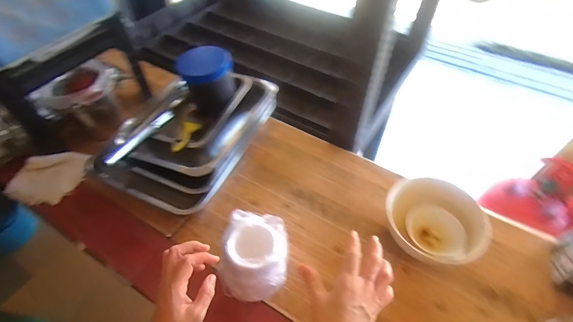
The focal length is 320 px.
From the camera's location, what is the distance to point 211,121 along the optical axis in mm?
737

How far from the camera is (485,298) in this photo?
1.820 feet

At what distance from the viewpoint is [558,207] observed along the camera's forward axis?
3.516ft

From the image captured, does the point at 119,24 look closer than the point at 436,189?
No

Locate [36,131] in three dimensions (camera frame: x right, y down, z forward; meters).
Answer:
(-0.618, -0.074, 0.780)

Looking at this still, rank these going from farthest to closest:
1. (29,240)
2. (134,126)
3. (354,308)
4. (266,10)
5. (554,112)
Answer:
(554,112)
(29,240)
(266,10)
(134,126)
(354,308)

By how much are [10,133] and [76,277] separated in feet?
2.844

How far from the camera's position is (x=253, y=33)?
1217mm

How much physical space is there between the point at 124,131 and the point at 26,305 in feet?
3.627

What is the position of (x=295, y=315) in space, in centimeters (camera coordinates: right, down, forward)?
(1.5, 26.5, 54.2)

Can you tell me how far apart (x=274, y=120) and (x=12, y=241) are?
130.8 cm

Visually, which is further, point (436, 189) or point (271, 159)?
point (271, 159)

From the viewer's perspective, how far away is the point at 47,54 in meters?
0.632

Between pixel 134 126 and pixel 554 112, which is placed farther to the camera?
pixel 554 112

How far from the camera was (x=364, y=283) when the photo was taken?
40.9 cm

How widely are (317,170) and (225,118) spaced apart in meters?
0.246

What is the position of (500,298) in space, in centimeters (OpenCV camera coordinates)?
(37.8, 24.4, 55.6)

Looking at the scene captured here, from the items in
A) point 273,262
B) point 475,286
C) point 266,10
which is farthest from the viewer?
point 266,10

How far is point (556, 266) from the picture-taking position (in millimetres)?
570

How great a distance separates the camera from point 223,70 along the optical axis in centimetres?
71.1

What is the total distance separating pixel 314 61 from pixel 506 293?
0.872 meters

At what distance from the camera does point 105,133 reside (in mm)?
851

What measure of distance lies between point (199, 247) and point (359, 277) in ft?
0.729
